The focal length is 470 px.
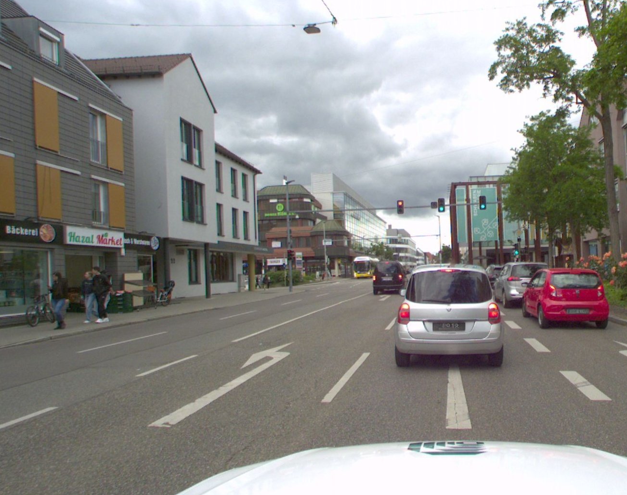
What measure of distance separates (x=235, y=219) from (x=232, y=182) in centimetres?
291

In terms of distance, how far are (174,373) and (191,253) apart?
90.3 ft

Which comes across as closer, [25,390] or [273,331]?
[25,390]

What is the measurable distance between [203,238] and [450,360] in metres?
24.5

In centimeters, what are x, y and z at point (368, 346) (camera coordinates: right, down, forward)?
(110, 187, 892)

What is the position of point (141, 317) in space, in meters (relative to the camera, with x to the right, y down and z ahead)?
(-5.87, 2.57, 19.26)

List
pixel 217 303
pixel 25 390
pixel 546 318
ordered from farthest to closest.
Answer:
pixel 217 303, pixel 546 318, pixel 25 390

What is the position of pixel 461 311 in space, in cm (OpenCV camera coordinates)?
(214, 92, 646)

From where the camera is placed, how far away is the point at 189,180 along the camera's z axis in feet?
94.5

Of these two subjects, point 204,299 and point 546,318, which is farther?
point 204,299

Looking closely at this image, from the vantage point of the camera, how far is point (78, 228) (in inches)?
812

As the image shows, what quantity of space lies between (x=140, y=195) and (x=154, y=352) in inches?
723

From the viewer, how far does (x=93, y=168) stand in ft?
70.9

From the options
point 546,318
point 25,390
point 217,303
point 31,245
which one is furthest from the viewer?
point 217,303

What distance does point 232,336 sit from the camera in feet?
37.1

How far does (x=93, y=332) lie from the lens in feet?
52.4

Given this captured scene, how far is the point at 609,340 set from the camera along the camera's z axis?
8007 millimetres

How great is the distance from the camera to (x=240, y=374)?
23.3 ft

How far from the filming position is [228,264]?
39.9 meters

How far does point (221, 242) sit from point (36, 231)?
17.0 m

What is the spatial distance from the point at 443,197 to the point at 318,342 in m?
26.1

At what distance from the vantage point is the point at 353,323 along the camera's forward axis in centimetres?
1244
